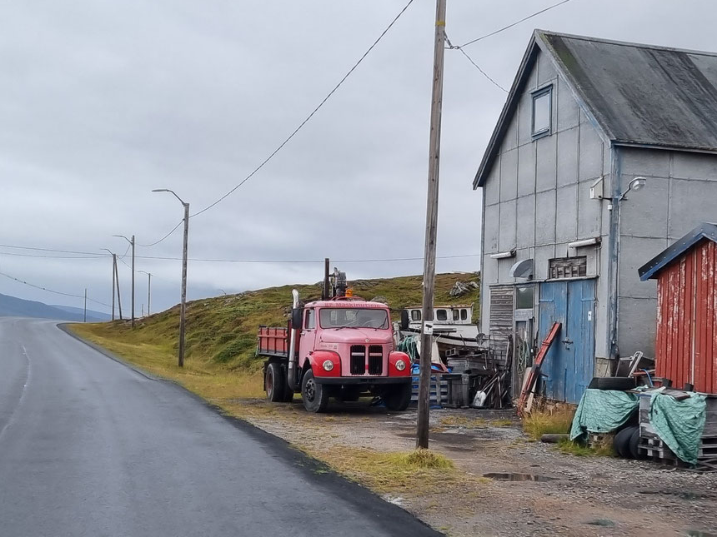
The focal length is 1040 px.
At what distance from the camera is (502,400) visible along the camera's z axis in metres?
25.0

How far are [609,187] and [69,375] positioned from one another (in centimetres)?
2256

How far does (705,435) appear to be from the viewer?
14042 millimetres

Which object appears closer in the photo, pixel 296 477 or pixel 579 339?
pixel 296 477

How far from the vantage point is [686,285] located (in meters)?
17.4

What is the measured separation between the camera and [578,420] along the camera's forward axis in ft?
53.9

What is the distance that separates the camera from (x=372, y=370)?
23.8 meters

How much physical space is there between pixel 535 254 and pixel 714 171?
4990 mm

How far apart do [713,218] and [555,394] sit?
525 centimetres

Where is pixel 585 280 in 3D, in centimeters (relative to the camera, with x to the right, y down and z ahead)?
(475, 25, 2139)

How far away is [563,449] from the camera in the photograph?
16.1m

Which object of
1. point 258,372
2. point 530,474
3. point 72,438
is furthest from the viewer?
point 258,372

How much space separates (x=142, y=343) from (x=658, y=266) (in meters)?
63.8

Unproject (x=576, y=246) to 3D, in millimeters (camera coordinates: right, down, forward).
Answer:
(4607, -471, 21660)

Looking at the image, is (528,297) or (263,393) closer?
(528,297)

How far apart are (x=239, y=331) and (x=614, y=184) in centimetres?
4272

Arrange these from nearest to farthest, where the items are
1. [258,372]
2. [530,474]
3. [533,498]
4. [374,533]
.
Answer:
[374,533], [533,498], [530,474], [258,372]

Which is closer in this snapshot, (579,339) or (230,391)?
(579,339)

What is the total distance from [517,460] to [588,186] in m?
8.42

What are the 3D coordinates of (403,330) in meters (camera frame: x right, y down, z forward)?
(1.01, 1.37, 23.23)

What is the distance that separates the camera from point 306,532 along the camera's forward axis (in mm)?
9089

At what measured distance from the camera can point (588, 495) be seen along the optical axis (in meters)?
11.6

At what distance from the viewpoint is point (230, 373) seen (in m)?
44.8
